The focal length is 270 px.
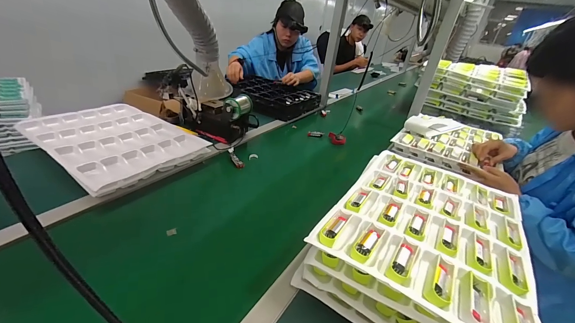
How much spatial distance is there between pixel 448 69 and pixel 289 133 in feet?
2.728

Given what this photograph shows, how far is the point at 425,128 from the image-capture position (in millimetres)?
931

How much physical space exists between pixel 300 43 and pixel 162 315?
1.474 metres

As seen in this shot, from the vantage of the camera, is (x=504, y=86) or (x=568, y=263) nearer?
(x=568, y=263)

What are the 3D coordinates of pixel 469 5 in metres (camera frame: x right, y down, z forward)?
(1.007, -0.863, 1.516)

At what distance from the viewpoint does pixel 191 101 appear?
88.9 cm

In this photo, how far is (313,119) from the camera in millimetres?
1325

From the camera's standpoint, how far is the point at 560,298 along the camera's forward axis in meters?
0.741

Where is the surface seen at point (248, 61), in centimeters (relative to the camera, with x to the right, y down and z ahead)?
(-21.2, -53.9, 145.5)

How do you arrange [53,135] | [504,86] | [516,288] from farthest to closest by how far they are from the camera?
[504,86], [53,135], [516,288]

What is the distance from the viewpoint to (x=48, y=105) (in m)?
1.452

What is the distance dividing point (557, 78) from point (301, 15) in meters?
1.153

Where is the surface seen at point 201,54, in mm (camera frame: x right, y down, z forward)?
(-282, -349, 882)

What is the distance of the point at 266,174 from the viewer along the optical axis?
0.982 meters

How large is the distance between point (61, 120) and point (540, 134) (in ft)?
4.753

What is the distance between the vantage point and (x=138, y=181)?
2.120 feet

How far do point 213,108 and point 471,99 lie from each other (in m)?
1.188

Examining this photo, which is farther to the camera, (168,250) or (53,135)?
(53,135)

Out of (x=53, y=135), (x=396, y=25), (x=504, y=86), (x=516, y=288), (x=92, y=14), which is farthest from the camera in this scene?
(x=396, y=25)

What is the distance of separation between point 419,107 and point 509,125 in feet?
1.611

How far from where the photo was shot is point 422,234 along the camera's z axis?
18.04 inches

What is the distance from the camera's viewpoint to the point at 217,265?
0.673 m
